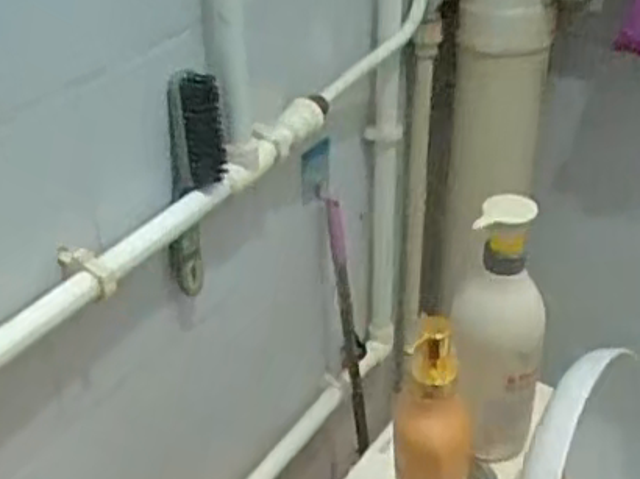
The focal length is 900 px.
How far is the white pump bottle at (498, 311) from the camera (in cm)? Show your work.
Edge pixels: (489, 197), (510, 460)
Actual span ≈ 23.4 cm
Span in the image = √((510 - 489)² + (460 - 197)²) = 264 px
Depth = focal length · actual span / span in the image = 900 · 23.4 / 264 = 79.8 cm
